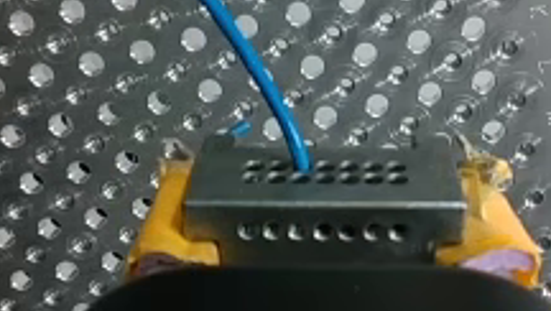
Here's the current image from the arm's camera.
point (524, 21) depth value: 11.6 inches
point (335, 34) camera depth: 12.0 inches
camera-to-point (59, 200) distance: 12.6 inches
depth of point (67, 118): 12.1 inches
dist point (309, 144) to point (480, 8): 3.4 inches
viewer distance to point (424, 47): 12.0 inches
